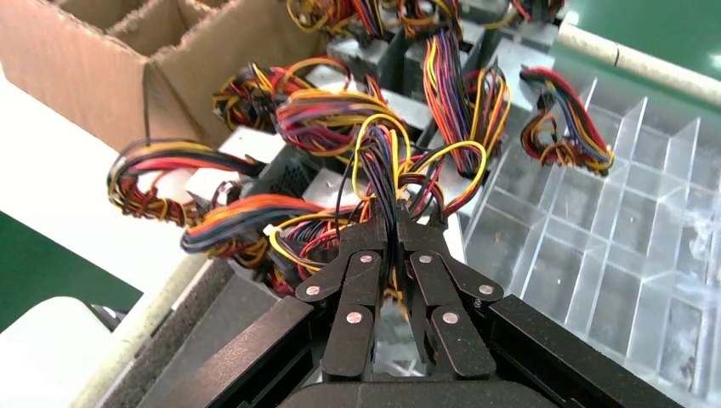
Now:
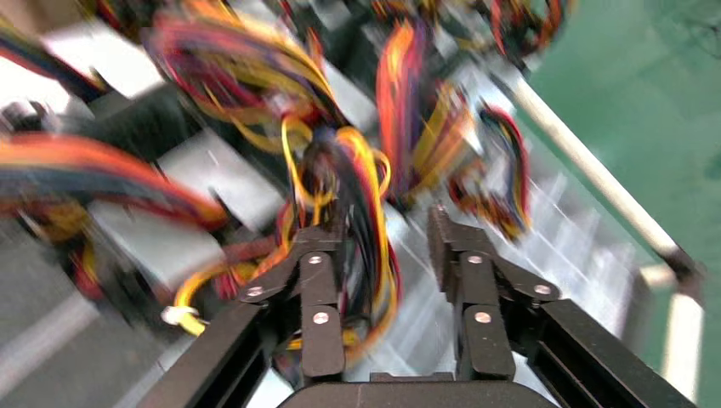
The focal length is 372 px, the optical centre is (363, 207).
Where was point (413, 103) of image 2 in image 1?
[455, 94]
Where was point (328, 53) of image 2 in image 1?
[385, 83]
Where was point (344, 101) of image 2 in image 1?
[407, 113]
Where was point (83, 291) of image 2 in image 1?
[279, 293]
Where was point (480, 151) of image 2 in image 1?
[532, 109]
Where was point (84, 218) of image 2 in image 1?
[266, 247]
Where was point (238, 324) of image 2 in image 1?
on the gripper
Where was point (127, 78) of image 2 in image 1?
[265, 152]
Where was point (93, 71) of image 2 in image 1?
[247, 156]
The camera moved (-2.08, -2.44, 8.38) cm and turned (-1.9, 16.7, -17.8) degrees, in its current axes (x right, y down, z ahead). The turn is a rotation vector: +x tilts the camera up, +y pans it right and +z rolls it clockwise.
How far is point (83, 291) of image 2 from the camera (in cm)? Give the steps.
In image 1: (279, 293)
Lens distortion: small
With the camera's turn undone = (279, 293) rotated by (1.9, -16.7, 17.8) degrees = (131, 239)
Parallax in y = 239 - 291 = -52 px
Pixels from centre = 239 - 207 = 32 px
Depth = (focal length · move down - pixels from centre · move ahead) / parallax = (372 · (-2.44) - 32 · 8.38) / (-52) = (-907.68 - 268.16) / (-52) = -1175.84 / (-52) = 22.6 cm
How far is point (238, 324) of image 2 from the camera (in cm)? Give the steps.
In image 1: it moves with the camera, so can't triangulate
Depth by eye ≈ 9.1 cm
